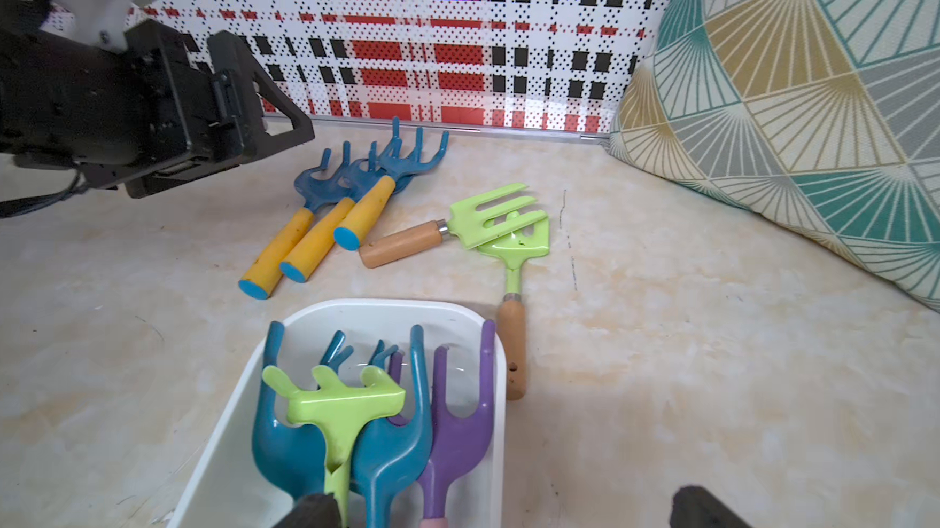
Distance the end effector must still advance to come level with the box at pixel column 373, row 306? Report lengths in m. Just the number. 0.169
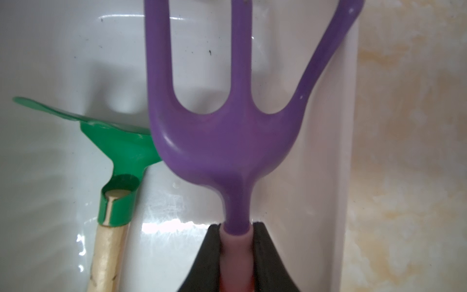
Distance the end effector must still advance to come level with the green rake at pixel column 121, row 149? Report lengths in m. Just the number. 0.023
